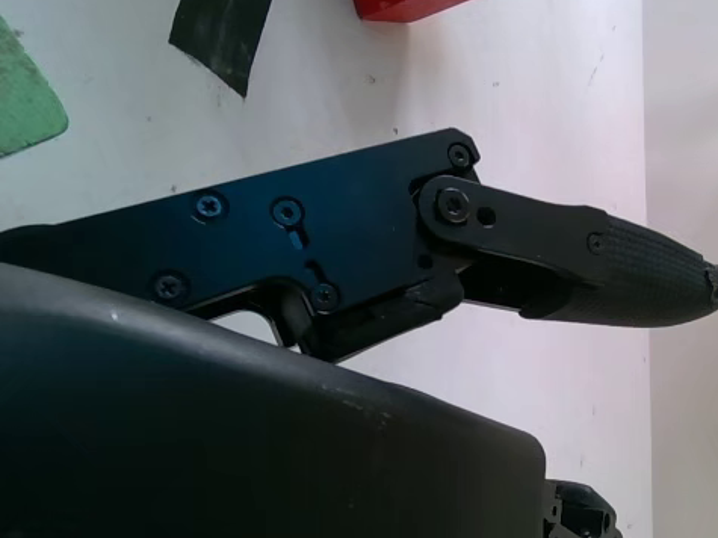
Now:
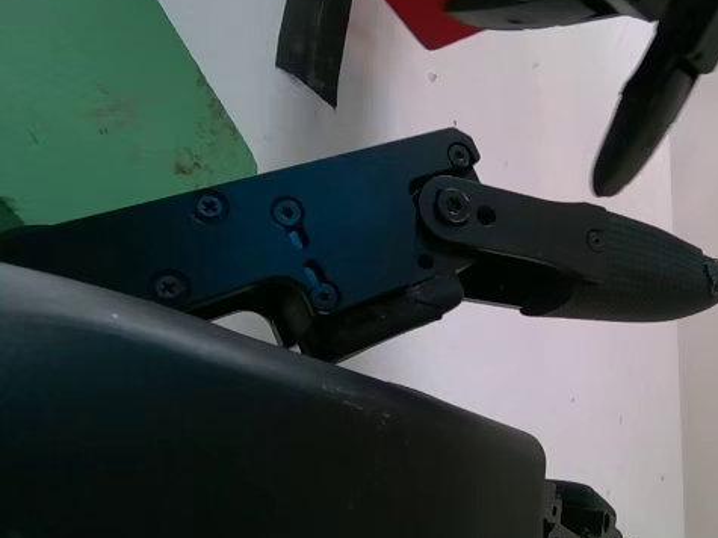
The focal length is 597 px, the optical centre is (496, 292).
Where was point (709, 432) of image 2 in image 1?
[683, 479]
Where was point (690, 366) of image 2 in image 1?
[664, 409]
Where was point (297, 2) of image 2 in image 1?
out of view
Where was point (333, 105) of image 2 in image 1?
[242, 93]
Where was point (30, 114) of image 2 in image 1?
out of view
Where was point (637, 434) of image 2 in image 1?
[598, 478]
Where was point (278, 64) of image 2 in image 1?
[173, 41]
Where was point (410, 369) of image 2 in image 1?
hidden
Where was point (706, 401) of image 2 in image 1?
[681, 446]
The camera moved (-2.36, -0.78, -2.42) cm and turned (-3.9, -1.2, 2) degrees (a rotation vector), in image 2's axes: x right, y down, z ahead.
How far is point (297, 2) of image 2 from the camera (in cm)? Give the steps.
Same point in image 1: out of view, so can't triangulate
Estimated depth ≈ 20.8 cm
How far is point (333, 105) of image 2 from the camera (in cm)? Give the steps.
Same point in image 1: (242, 93)
Lens distortion: small
With the camera's turn undone = (242, 93) rotated by (3.9, 1.2, -2) degrees = (243, 58)
Disparity in x = 243 - 333 = -90 px
Pixels from centre = 243 - 496 = -253 px
Depth = (focal length * move right - pixels from centre * move ahead) / disparity = (597 * (-2.36) - (-253) * (-2.42)) / (-90) = (-1408.92 - 612.26) / (-90) = -2021.18 / (-90) = 22.5 cm
